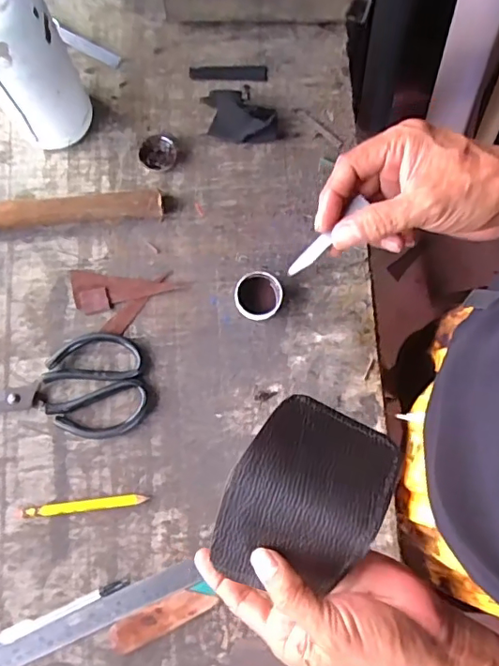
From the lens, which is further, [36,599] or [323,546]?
[36,599]

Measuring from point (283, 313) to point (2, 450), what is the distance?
32.0 cm

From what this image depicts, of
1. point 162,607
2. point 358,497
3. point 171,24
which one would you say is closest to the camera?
point 358,497

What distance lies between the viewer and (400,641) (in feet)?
0.912

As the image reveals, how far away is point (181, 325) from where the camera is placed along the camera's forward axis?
1.854ft

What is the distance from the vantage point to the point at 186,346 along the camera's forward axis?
556 mm

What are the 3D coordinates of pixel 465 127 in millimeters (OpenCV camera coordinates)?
(563, -536, 1375)

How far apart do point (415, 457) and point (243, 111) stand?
0.414m

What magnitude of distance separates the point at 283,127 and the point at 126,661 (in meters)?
0.578

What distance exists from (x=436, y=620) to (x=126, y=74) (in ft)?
2.009

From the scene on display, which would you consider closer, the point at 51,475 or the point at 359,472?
the point at 359,472

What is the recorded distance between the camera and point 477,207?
312mm

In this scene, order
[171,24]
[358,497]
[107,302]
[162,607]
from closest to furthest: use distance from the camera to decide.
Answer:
[358,497]
[162,607]
[107,302]
[171,24]

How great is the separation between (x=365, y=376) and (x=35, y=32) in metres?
0.437

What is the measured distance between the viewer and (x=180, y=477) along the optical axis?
53.2 centimetres

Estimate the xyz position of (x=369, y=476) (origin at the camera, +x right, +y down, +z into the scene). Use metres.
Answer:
(0.069, 0.083, 0.303)

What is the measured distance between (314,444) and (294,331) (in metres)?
0.265

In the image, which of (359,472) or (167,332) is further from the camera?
(167,332)

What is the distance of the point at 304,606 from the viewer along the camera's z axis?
0.928ft

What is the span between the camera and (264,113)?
0.593 metres

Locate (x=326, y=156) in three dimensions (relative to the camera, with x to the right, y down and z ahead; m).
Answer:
(0.088, -0.201, 0.601)

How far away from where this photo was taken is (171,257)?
57.4 cm

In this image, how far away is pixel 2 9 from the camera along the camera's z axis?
0.409 metres
